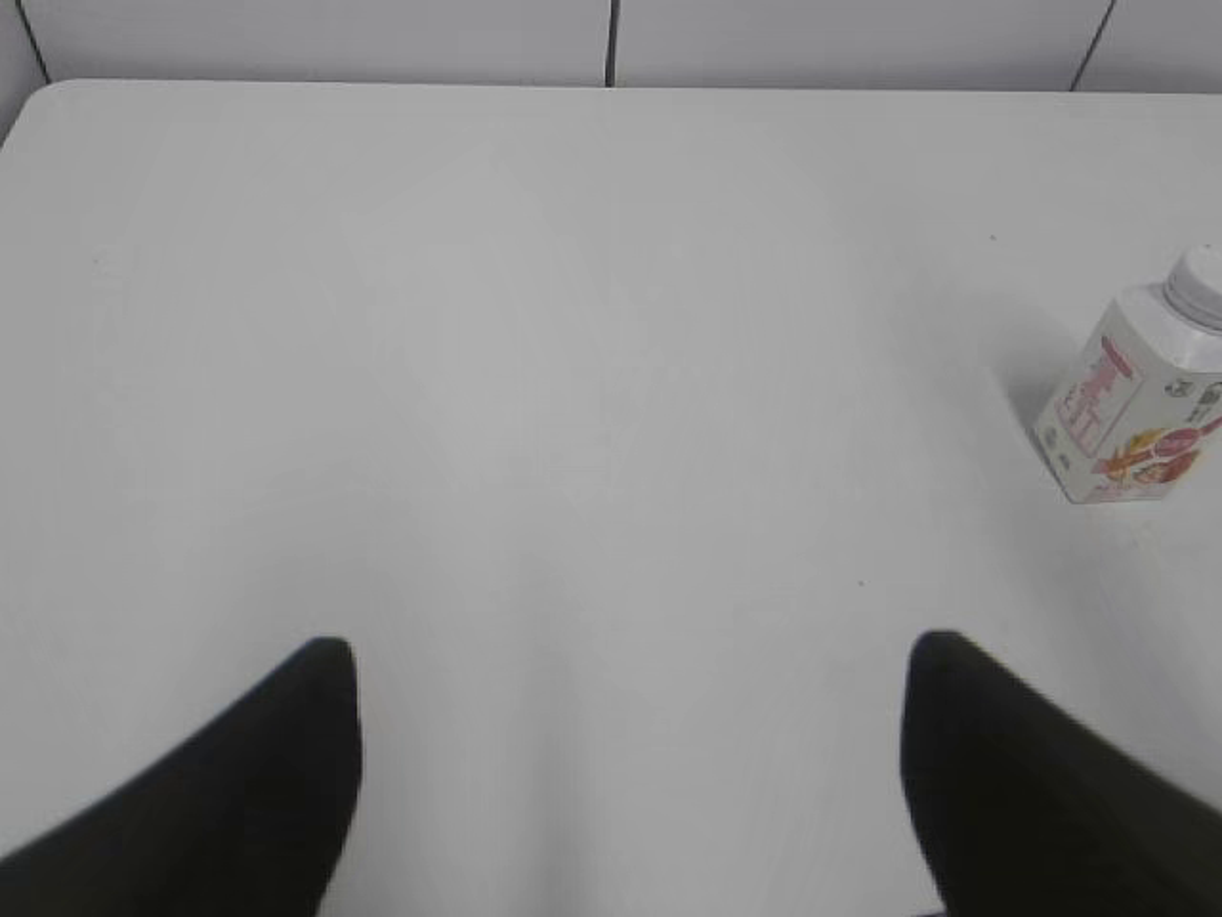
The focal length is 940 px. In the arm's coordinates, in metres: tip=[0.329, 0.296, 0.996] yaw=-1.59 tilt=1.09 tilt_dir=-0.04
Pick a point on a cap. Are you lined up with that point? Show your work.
Cap: at (1194, 285)
Spot straight below the gripper: below the image
Offset right in the image ≈ 0.243 m
Offset up in the image ≈ 0.255 m
Image right, in the arm's axes = (cos(yaw), sin(yaw)) = (cos(-1.59), sin(-1.59)) = (-0.019, -1.000)
Image up, in the arm's axes = (-sin(yaw), cos(yaw)) = (1.000, -0.019)
Move = offset right × image right + offset up × image up = 0.243 × (-0.019, -1.000) + 0.255 × (1.000, -0.019) = (0.250, -0.248) m
Goal = tip + move = (0.329, 0.296) + (0.250, -0.248) = (0.579, 0.048) m
Length of the move = √(0.250² + (-0.248)²) = 0.352 m
Lined up (within 0.02 m)? 0.352 ≥ 0.02, so no
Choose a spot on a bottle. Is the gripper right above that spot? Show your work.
Bottle: at (1131, 419)
Spot straight below the gripper: below the image
Offset right in the image ≈ 0.235 m
Offset up in the image ≈ 0.232 m
Image right, in the arm's axes = (cos(yaw), sin(yaw)) = (cos(-1.59), sin(-1.59)) = (-0.019, -1.000)
Image up, in the arm's axes = (-sin(yaw), cos(yaw)) = (1.000, -0.019)
Move = offset right × image right + offset up × image up = 0.235 × (-0.019, -1.000) + 0.232 × (1.000, -0.019) = (0.228, -0.239) m
Goal = tip + move = (0.329, 0.296) + (0.228, -0.239) = (0.557, 0.057) m
Length of the move = √(0.228² + (-0.239)²) = 0.330 m
Lined up (within 0.02 m)? 0.330 ≥ 0.02, so no
